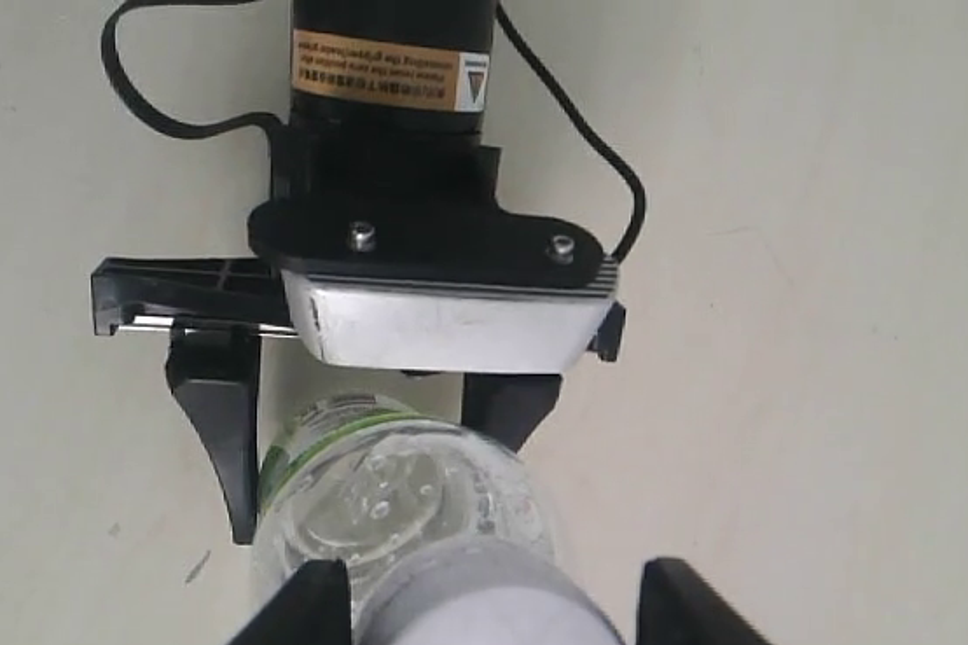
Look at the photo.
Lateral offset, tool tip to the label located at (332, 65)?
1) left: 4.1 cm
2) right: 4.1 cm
1
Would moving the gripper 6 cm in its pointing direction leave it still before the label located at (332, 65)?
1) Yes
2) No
1
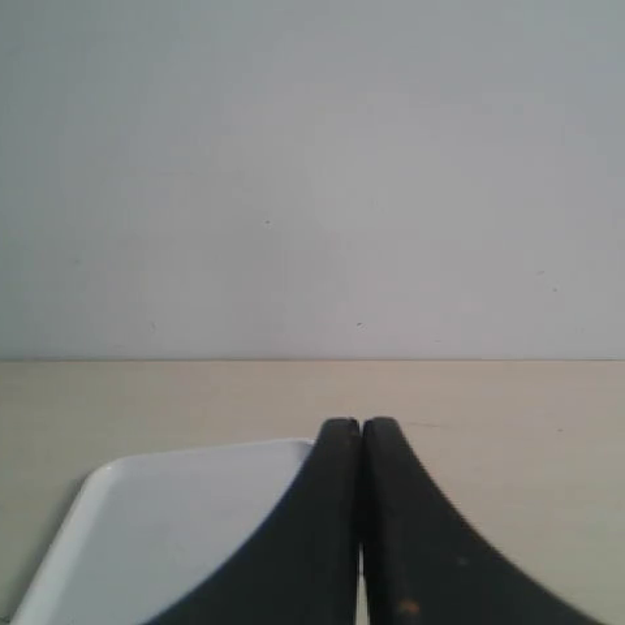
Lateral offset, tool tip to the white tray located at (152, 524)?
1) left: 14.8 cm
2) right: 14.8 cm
1
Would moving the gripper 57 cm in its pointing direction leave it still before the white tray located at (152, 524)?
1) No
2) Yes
1
